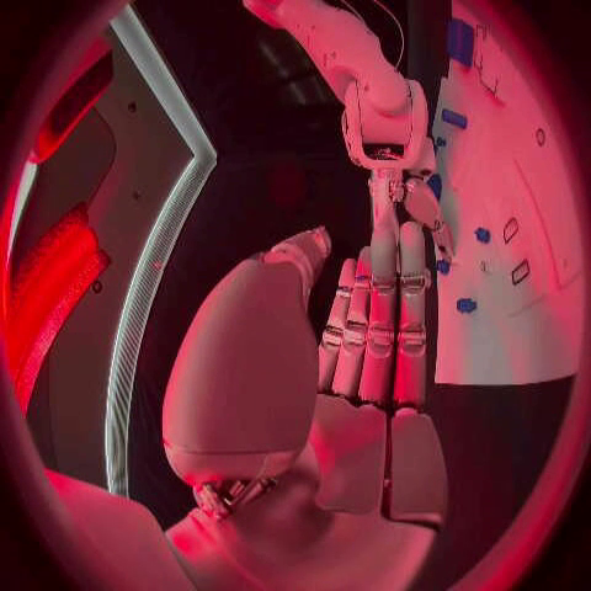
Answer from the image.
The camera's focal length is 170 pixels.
Operator: What's the distance from my viewpoint to the point at (223, 133), in m?
Robot: Approx. 1.158 meters
Operator: What depth would a depth sensor at the camera report for the point at (302, 123), in m?
Robot: Approx. 1.049 meters
Operator: If you measured from the camera, would the point at (269, 234) or the point at (164, 259) be closer?
Robot: The point at (269, 234)
Operator: The point at (276, 155) or the point at (329, 186): which one is nearer the camera?
Robot: The point at (329, 186)
Operator: Depth to the point at (152, 265), please. I need it in m.
Robot: Approx. 0.931 meters
Operator: how far apart the point at (302, 123) and the point at (152, 265)
I need it in m.
Robot: Approx. 1.404 meters
Operator: Quick check: how far is the point at (164, 259) from the point at (329, 186), in m?
Robot: Approx. 1.202 meters
